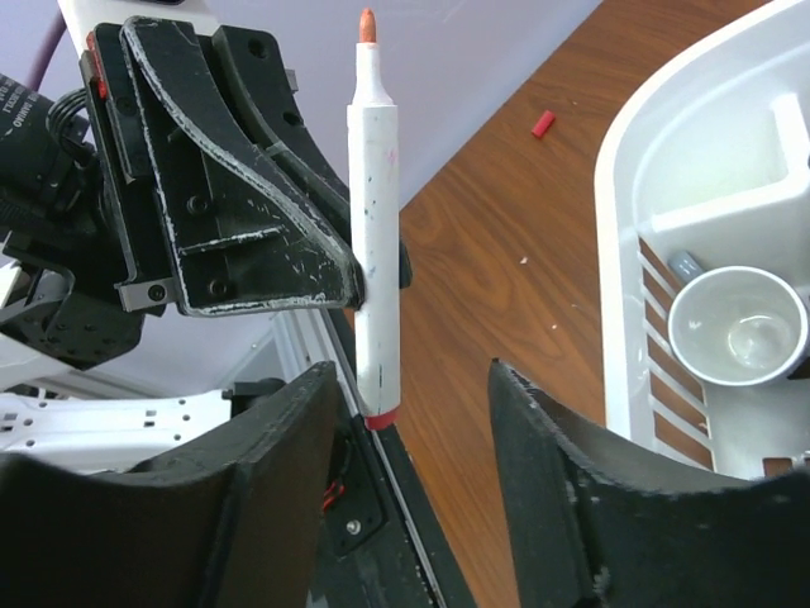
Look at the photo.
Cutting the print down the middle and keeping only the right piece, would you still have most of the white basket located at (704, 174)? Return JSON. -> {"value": "yes"}
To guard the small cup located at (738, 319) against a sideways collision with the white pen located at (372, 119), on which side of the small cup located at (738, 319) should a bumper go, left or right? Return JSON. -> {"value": "left"}
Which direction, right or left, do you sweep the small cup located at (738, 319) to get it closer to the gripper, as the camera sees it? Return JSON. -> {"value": "left"}
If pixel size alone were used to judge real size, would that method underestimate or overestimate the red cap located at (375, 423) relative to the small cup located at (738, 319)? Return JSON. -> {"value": "overestimate"}
